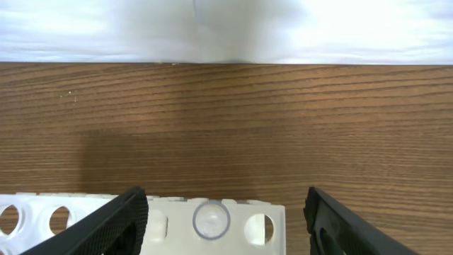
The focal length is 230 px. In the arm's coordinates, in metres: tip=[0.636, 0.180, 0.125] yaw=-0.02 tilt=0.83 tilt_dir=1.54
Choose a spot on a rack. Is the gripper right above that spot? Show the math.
Rack: pixel (233, 208)
Spot straight below the gripper: (225, 203)
Gap right in the image ≈ 0.005 m
Gap up in the image ≈ -0.003 m
Image right, in the arm's axes = (cos(yaw), sin(yaw)) = (cos(-0.02), sin(-0.02)) = (1.000, -0.020)
Image up, in the arm's axes = (-sin(yaw), cos(yaw)) = (0.020, 1.000)
Move = gap right × image right + gap up × image up = 0.005 × (1.000, -0.020) + (-0.003) × (0.020, 1.000) = (0.005, -0.003) m
New position = tip + move = (0.636, 0.180) + (0.005, -0.003) = (0.641, 0.177) m
Length of the move = √(0.005² + (-0.003)²) = 0.006 m
Lined up (within 0.02 m)? 0.006 < 0.02, so yes
